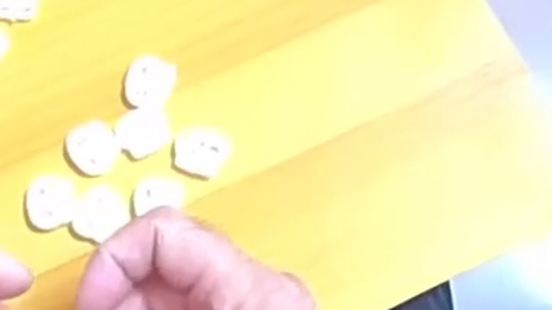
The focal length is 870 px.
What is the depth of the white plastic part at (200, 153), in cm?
37.4
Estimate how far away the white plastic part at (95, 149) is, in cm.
37.9
